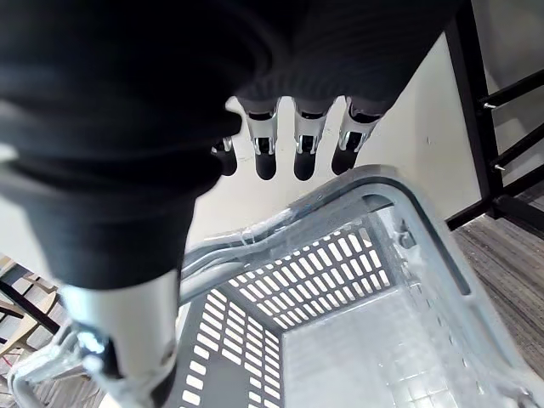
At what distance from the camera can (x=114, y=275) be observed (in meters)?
0.062

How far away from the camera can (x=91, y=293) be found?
63mm

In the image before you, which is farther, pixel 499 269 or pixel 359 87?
pixel 499 269

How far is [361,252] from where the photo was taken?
385mm

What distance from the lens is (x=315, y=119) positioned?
0.467 feet

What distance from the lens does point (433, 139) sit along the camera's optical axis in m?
0.604

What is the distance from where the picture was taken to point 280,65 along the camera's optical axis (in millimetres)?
68

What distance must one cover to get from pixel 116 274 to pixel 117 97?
0.040 meters

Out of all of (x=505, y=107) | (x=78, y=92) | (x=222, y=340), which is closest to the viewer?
(x=78, y=92)

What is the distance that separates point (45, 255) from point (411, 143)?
0.696 m

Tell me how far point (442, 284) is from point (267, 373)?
1.133 ft

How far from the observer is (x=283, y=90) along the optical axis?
8.0 centimetres

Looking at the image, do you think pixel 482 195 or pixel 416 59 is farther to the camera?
pixel 482 195

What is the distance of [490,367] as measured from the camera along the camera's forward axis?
0.462 feet

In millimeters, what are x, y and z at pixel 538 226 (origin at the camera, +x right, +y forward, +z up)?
(641, 590, -29)

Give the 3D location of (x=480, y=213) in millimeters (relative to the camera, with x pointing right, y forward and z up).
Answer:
(596, 707, 1)

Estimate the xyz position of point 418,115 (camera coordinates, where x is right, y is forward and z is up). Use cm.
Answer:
(34.0, 56.8, 21.9)

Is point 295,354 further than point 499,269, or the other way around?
point 499,269

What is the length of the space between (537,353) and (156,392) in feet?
2.406

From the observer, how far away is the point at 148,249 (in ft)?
0.206

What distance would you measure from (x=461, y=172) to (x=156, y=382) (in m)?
0.811

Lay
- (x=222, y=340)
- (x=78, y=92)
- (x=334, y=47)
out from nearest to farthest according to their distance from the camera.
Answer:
(x=78, y=92) < (x=334, y=47) < (x=222, y=340)

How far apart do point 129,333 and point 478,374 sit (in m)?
0.193
